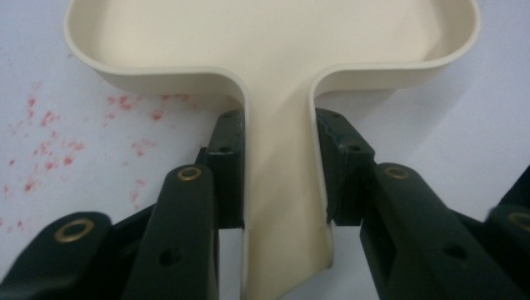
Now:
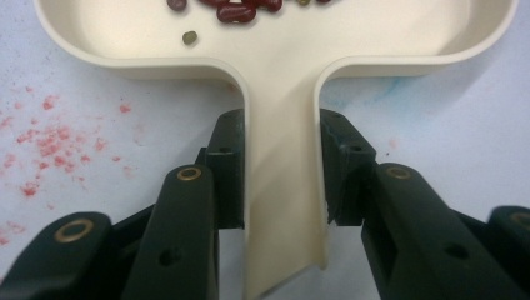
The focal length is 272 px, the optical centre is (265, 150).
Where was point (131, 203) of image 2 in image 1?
hidden
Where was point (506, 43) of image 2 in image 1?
out of view
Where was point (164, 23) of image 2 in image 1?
out of view
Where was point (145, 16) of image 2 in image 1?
out of view
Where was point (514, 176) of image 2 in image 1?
out of view
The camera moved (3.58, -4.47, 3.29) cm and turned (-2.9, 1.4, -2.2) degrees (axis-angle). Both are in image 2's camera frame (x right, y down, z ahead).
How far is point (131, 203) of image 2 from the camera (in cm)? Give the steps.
Same point in image 1: hidden, so can't triangulate
Depth ≈ 11.0 cm
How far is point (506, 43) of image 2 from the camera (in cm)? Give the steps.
Same point in image 1: out of view, so can't triangulate
Depth ≈ 11.6 cm
